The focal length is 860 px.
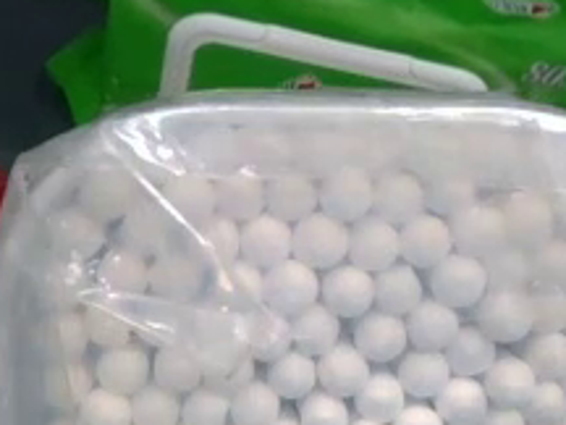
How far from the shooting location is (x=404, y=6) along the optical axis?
30.5 centimetres

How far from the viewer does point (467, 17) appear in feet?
1.016

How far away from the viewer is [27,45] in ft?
1.351

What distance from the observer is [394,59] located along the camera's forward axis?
309mm

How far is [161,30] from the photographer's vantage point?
30.1 centimetres
